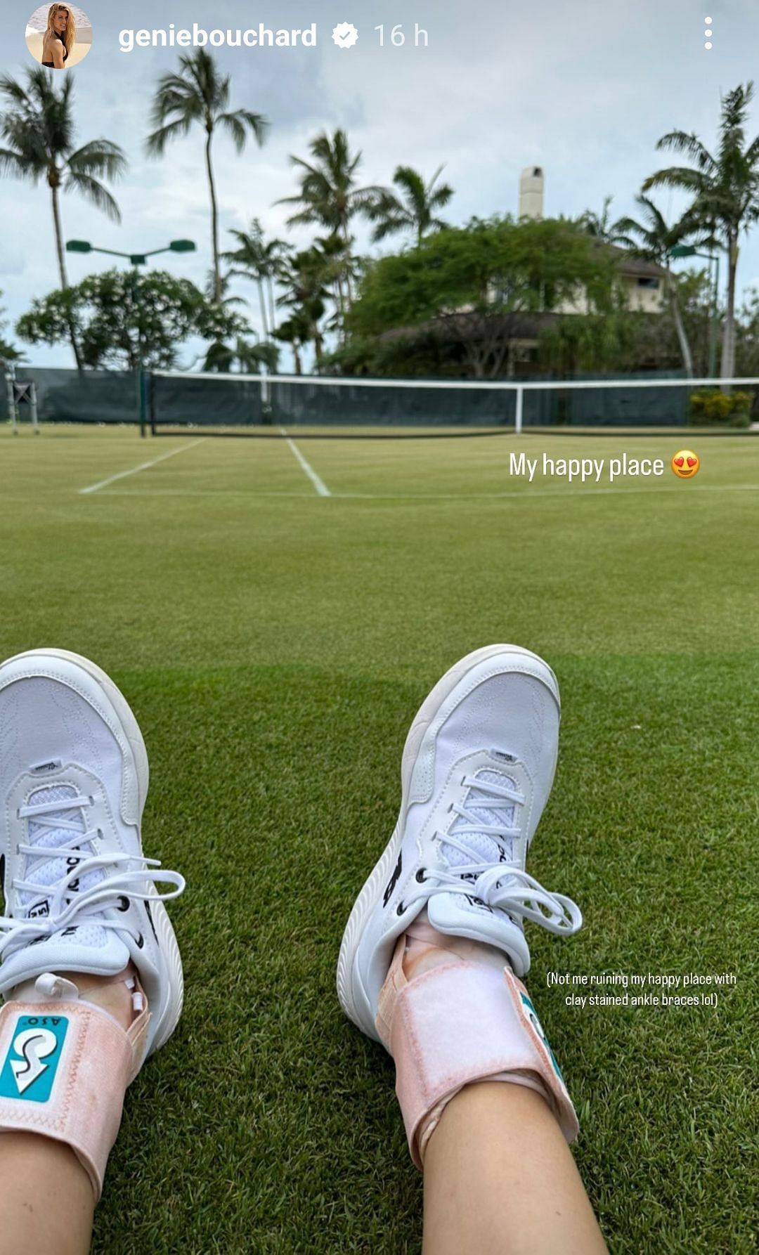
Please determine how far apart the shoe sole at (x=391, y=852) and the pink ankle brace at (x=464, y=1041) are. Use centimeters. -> 17.1
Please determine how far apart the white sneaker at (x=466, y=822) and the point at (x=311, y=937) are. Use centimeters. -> 12.3
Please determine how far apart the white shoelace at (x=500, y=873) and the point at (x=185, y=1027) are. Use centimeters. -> 19.9
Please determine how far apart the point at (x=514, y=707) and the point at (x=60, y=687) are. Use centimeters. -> 32.3
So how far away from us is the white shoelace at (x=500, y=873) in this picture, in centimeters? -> 58.4
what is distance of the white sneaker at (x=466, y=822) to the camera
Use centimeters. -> 66.5
